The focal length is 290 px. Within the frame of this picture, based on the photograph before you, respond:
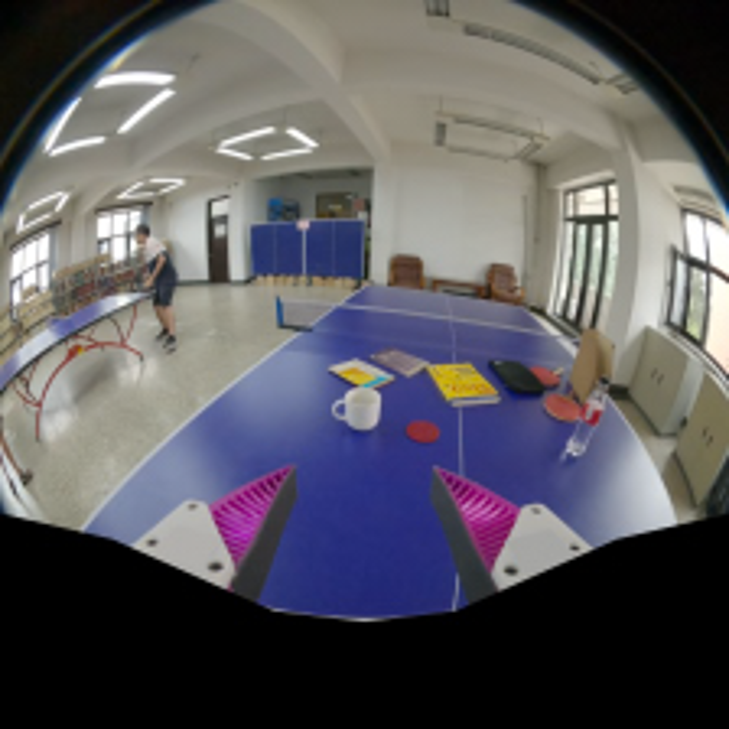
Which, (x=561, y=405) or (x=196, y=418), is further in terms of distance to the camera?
(x=561, y=405)

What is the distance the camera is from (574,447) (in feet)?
1.958

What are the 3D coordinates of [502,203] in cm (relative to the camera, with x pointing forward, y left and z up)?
(512.5, -312.0, 362.8)

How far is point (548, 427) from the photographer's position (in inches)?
29.01

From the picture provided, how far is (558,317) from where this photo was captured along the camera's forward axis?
16.444ft

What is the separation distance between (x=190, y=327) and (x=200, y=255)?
4865 millimetres

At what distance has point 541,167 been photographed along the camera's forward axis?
435.4 cm

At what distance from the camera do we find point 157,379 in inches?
101.84

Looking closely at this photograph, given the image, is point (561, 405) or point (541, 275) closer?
point (561, 405)

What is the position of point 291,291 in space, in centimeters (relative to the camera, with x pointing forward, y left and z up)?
(637.3, 172.2, 169.5)

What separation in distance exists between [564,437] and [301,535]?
2.514ft

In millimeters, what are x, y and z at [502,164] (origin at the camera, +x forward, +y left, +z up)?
(4674, -3145, 4546)

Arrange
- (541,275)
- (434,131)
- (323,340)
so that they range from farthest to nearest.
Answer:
1. (541,275)
2. (434,131)
3. (323,340)

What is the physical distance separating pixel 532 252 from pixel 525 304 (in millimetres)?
1288

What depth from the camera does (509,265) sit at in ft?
18.349

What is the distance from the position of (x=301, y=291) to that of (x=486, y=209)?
4707mm

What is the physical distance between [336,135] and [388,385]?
615.7cm

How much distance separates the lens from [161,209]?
6743 millimetres

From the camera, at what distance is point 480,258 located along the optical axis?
229.70 inches

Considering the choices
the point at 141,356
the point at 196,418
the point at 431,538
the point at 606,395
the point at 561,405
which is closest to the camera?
the point at 431,538

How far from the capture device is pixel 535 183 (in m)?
4.673

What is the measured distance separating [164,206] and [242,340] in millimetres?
8074
